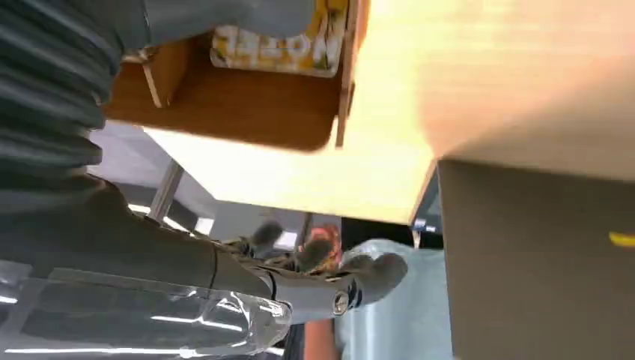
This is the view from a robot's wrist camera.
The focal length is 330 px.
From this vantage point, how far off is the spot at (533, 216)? approx. 30.9 cm
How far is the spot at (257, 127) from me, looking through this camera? approx. 18.4 cm
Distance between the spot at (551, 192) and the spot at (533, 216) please approx. 5.4 cm
